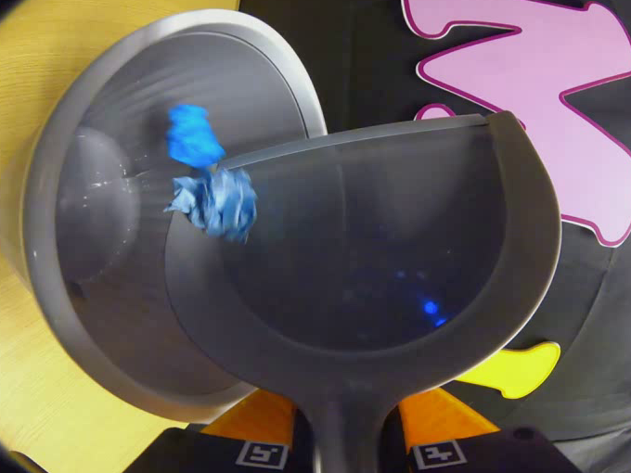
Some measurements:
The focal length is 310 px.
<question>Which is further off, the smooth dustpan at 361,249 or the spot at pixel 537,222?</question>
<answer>The smooth dustpan at 361,249</answer>
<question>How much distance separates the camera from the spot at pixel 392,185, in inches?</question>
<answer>About 6.0 in</answer>
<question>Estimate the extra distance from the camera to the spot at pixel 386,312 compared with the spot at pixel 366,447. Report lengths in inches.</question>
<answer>About 2.3 in</answer>
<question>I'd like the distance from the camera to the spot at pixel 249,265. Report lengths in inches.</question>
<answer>About 6.3 in</answer>
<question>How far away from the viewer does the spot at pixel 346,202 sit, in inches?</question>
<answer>About 6.2 in</answer>
